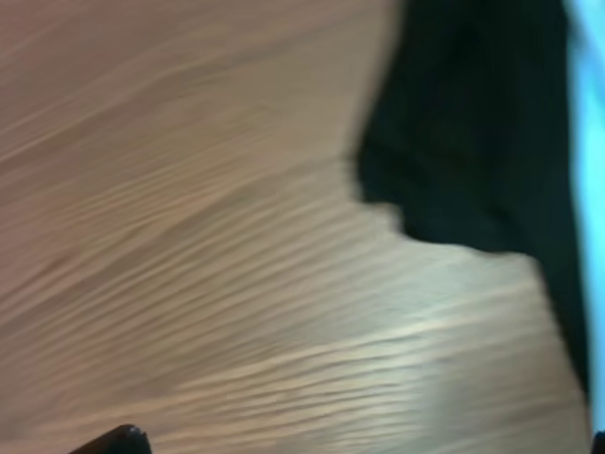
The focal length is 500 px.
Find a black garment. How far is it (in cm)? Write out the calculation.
Location: (462, 159)
Opposite edges: (369, 202), (568, 189)
Apparent size = √((568 - 369)² + (202 - 189)²) = 199 px
Physical size ≈ 11.7 cm
Depth = focal length × physical size / apparent size = 500 × 11.7 / 199 = 29.4 cm
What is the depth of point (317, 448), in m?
0.318
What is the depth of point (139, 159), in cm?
36.4
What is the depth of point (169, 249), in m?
0.353
